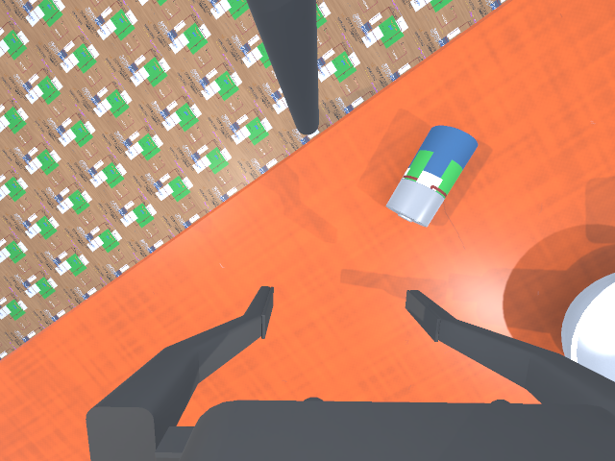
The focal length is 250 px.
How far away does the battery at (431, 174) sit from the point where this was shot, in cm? Around 13.0 centimeters.
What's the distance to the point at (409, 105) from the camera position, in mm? Around 149 millimeters.
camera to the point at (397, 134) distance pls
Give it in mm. Around 152 millimeters.
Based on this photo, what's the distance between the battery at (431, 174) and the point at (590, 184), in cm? Around 10.8 centimeters.
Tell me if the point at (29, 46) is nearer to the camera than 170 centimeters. Yep.
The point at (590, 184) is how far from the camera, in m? Around 0.151 meters.
